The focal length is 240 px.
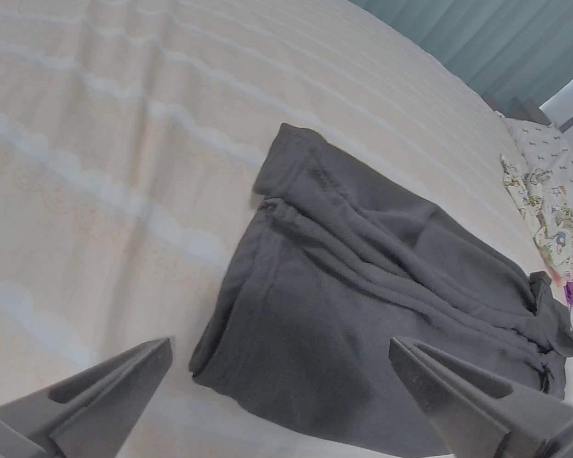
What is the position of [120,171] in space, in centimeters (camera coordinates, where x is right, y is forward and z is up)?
(-9.6, 11.9, 3.4)

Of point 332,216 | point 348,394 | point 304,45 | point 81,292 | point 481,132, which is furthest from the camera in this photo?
point 481,132

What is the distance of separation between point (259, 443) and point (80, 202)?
0.15m

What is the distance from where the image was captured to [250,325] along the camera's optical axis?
107mm

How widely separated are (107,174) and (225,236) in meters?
0.08

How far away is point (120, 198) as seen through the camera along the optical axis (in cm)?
11.3

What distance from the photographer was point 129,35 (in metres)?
0.17

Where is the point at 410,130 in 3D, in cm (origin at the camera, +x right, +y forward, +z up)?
(17.4, 29.7, 13.7)

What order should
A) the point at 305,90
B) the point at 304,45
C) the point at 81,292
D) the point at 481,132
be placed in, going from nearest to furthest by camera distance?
1. the point at 81,292
2. the point at 305,90
3. the point at 304,45
4. the point at 481,132

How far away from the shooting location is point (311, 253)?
0.14 metres

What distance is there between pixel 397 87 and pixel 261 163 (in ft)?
1.18

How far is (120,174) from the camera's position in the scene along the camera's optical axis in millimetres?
118

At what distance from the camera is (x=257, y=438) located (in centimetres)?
8.9

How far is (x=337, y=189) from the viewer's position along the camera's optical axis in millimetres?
161

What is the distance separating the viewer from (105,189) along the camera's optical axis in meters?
0.11

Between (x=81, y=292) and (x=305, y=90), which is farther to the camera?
(x=305, y=90)

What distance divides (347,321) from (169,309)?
0.308 feet

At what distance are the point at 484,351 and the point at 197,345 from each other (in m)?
0.23

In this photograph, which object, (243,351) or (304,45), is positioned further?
(304,45)

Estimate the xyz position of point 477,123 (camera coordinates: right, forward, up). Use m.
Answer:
(0.581, 0.572, 0.318)

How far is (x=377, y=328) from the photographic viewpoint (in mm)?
135

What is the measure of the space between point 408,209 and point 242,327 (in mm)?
163

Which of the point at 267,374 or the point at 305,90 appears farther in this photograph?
the point at 305,90
